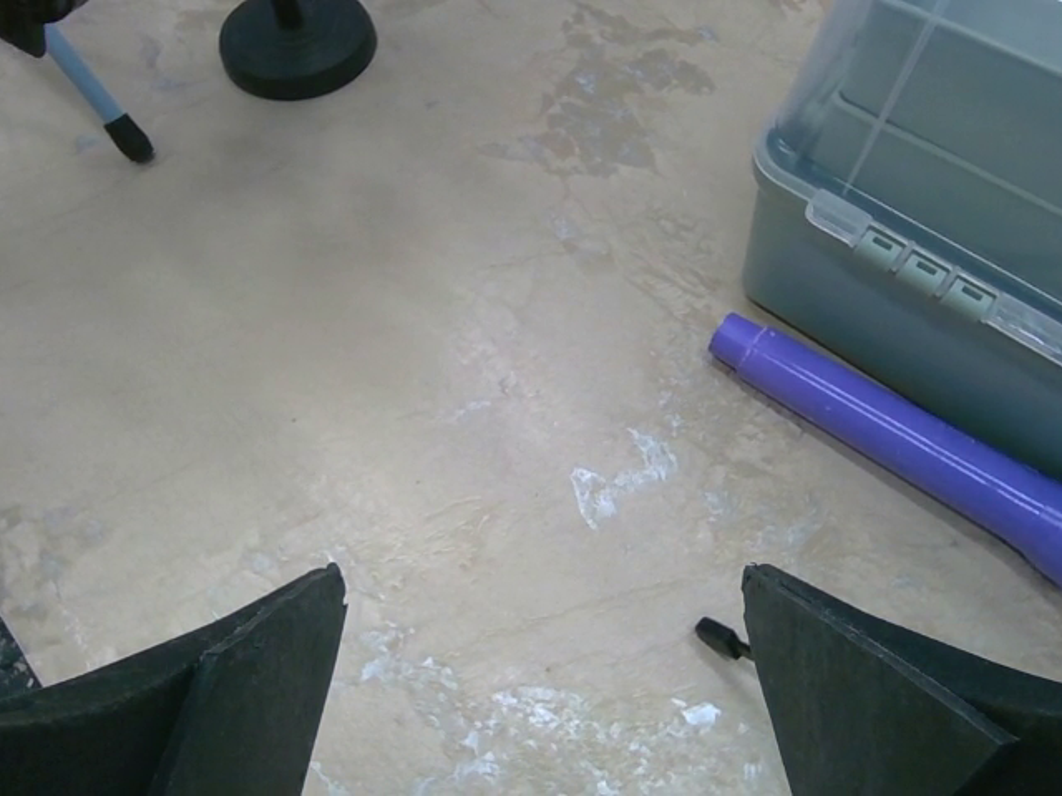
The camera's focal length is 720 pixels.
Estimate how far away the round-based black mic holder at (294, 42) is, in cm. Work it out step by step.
True span: about 10.7 cm
Opposite edges: (219, 50), (374, 50)
Apparent span = 374 - 219 = 155 px
Depth = focal length * true span / apparent span = 720 * 10.7 / 155 = 49.7 cm
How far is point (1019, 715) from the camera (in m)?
0.062
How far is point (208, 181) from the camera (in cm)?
46.2
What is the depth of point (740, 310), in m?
0.415
